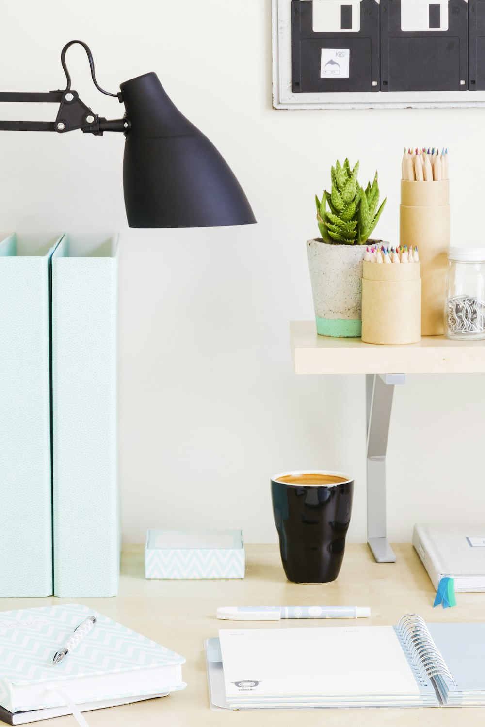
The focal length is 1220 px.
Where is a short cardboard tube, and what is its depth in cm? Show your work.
Position in the image: (391, 303)
Edges: (391, 344), (392, 264)
Size in pixels = sqrt((392 - 391)**2 + (344 - 264)**2) = 80 px
Actual size ~ 7.3 cm
Distance from the camera = focal length * actual size / size in pixels = 1220 * 7.3 / 80 = 111.3 cm
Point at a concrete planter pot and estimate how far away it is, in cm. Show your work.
Position in the image: (336, 287)
Edges: (333, 245), (341, 337)
Size in pixels = sqrt((341 - 333)**2 + (337 - 245)**2) = 92 px
Actual size ~ 8.6 cm
Distance from the camera = focal length * actual size / size in pixels = 1220 * 8.6 / 92 = 114.0 cm
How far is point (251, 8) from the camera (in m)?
1.258
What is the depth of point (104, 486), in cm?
115.2
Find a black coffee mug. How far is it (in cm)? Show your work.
Position in the image: (312, 523)
Edges: (312, 470), (312, 582)
Size in pixels = 582 - 470 = 112 px
Actual size ~ 10.9 cm
Distance from the camera = focal length * actual size / size in pixels = 1220 * 10.9 / 112 = 118.7 cm
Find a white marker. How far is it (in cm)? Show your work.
Position in the image: (290, 611)
Edges: (218, 613), (370, 611)
Size in pixels = sqrt((370 - 218)**2 + (613 - 611)**2) = 152 px
Actual size ~ 14.0 cm
Distance from the camera = focal length * actual size / size in pixels = 1220 * 14.0 / 152 = 112.4 cm
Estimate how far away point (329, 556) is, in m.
1.189
